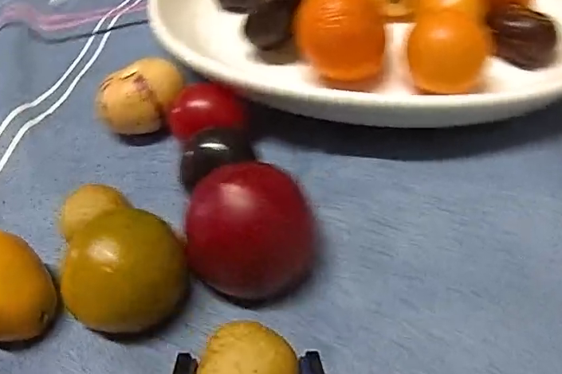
Suppose the gripper picks items starting from the bottom of the frame and working up. Which of the round dark-red fruit at (250, 225) or the yellow fruit at (2, 294) does it pick first? -> the yellow fruit
If the round dark-red fruit at (250, 225) had been mistakenly moved to exactly where the yellow fruit at (2, 294) is, which way would it need to go back in the image, left or right? -> right
Copying the photo's arrangement of the yellow fruit at (2, 294) and the orange at (339, 28) onto a shelf, which side would the orange at (339, 28) occupy, right or left? -> right
If I tell you to grab whichever is farther left in the image, which do you take, the round dark-red fruit at (250, 225) or the orange at (339, 28)? -> the round dark-red fruit
